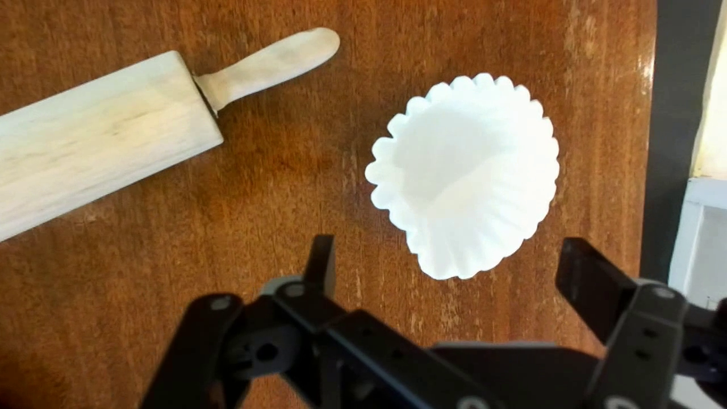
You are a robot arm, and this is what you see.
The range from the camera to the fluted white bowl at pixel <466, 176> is 33.3 cm.
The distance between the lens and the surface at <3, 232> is 21.3 cm.
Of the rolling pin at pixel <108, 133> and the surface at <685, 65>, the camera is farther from the surface at <685, 65>.
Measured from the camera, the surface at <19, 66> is 23.7 cm away.
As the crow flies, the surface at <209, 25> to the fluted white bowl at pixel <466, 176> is 21.2 cm.
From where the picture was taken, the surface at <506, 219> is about 32.2 cm away.
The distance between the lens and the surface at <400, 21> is 30.3 cm.
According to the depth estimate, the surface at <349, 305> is 33.8 cm from the camera.
